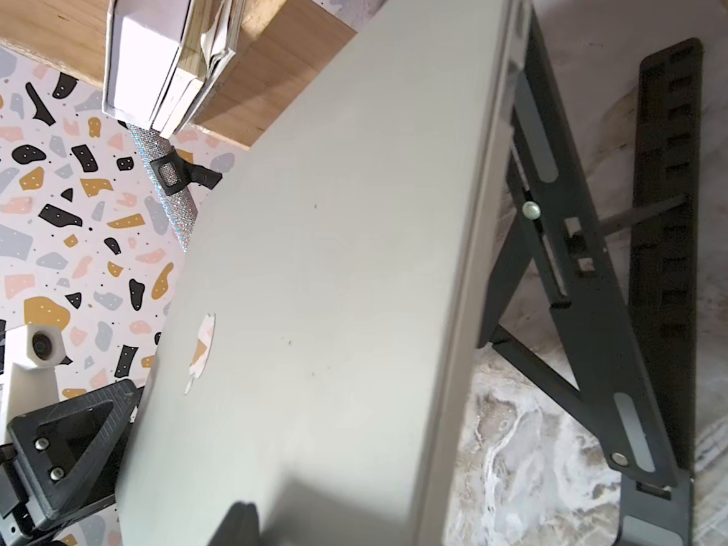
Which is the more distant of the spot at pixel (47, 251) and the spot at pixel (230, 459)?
the spot at pixel (47, 251)
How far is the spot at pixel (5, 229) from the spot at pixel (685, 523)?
0.823 m
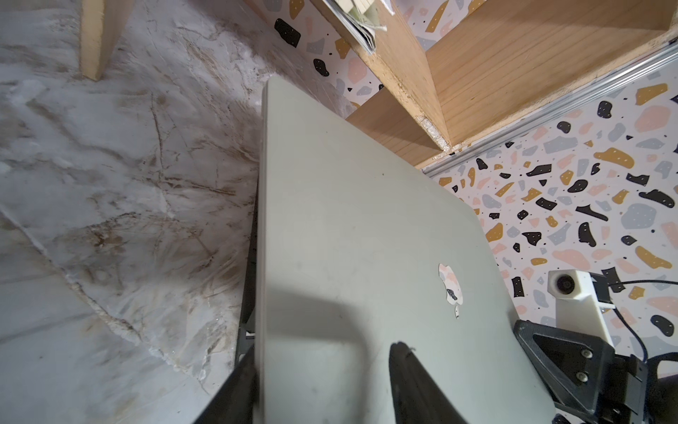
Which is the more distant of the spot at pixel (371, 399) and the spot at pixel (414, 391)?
the spot at pixel (371, 399)
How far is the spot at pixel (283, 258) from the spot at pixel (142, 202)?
0.230 m
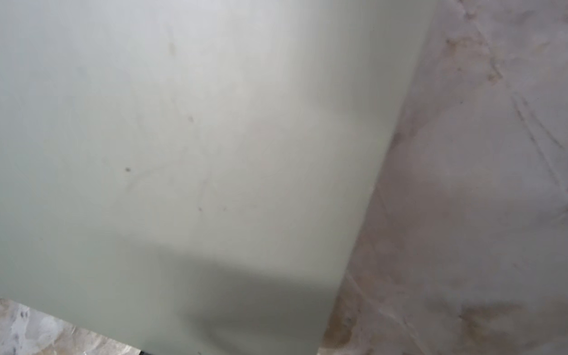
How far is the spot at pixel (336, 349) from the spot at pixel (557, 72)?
0.158 m
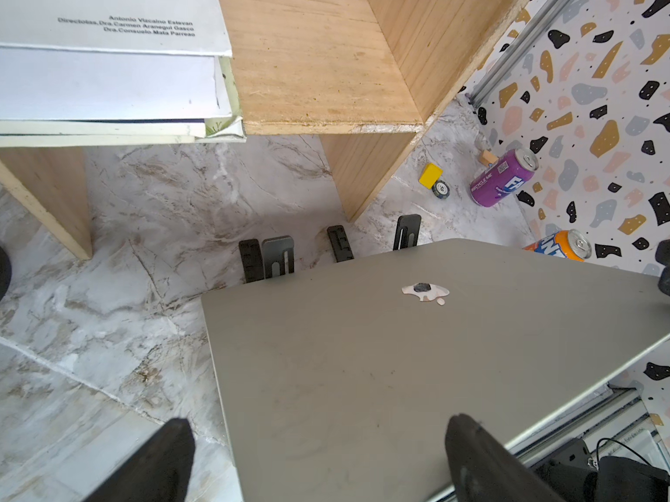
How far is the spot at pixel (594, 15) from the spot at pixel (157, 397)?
0.958 m
